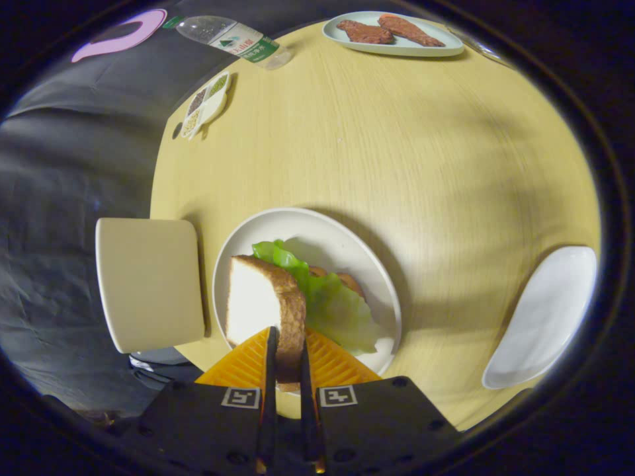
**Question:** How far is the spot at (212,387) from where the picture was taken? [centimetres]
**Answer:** Depth: 5.7 centimetres.

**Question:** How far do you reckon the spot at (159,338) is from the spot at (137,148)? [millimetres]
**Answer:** Just about 727 millimetres.

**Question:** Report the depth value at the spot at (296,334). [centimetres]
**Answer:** 10.6 centimetres from the camera.

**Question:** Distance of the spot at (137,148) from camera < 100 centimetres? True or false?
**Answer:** true

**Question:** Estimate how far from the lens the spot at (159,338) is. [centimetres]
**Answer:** About 21.9 centimetres from the camera.

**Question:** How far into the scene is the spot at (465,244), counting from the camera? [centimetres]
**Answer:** The camera is 13.6 centimetres from the spot at (465,244).

